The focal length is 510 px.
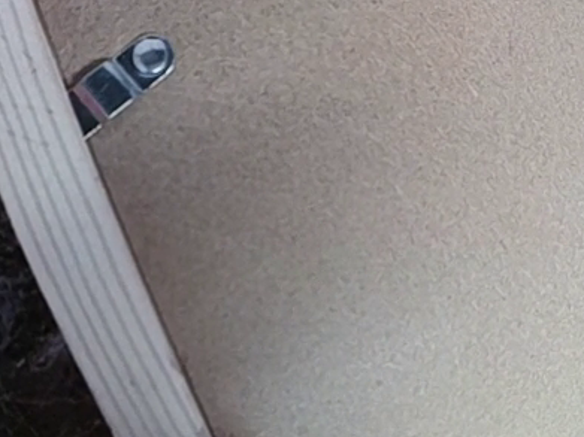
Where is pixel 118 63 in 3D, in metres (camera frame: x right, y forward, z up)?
(-0.030, 0.084, 0.028)

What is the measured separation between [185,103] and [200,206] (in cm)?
1.9

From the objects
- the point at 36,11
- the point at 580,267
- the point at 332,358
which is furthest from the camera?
the point at 580,267

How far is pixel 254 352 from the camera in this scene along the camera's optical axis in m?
0.094

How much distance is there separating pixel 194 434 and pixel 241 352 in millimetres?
18

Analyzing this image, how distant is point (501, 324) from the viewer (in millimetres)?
114

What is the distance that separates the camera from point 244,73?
3.58 inches

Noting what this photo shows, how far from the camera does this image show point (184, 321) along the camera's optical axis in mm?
89

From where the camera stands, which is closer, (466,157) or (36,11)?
(36,11)

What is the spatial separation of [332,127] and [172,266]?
0.130ft

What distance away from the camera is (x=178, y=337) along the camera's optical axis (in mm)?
89

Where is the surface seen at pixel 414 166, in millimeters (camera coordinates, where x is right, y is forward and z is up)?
(25, 103, 11)

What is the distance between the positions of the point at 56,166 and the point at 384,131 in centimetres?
6.2

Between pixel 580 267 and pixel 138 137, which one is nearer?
pixel 138 137

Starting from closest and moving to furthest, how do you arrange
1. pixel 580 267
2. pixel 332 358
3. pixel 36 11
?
pixel 36 11, pixel 332 358, pixel 580 267

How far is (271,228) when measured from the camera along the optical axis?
0.094 metres

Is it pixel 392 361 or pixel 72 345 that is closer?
pixel 72 345

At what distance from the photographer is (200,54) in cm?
8.8

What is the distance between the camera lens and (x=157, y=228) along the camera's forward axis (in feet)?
0.286

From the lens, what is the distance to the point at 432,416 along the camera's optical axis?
0.356 feet

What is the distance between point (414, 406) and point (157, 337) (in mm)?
59

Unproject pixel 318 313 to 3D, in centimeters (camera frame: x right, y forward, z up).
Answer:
(0.5, 9.7, -1.8)

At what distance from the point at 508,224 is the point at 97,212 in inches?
3.50
